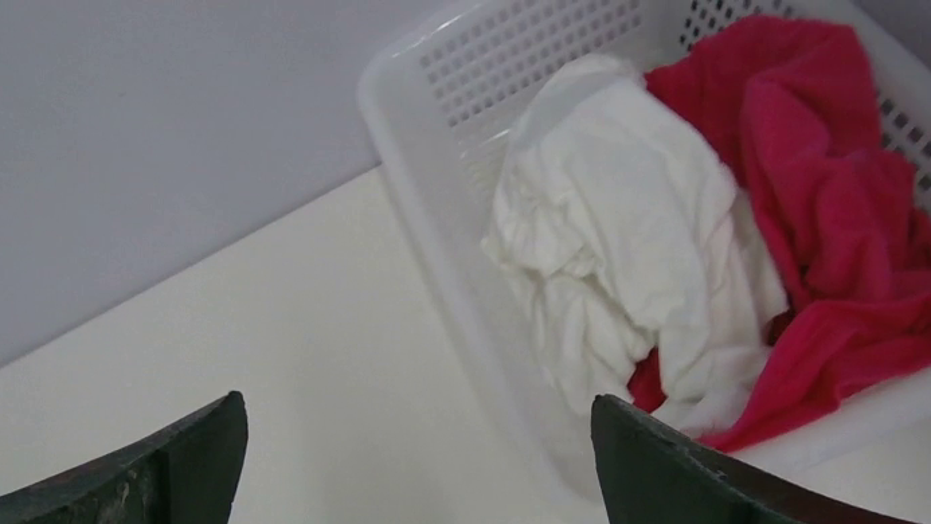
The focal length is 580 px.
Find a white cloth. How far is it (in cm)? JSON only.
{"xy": [624, 242], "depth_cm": 32.2}
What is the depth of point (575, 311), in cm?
38.2
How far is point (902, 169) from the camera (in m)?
0.28
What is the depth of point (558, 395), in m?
0.38
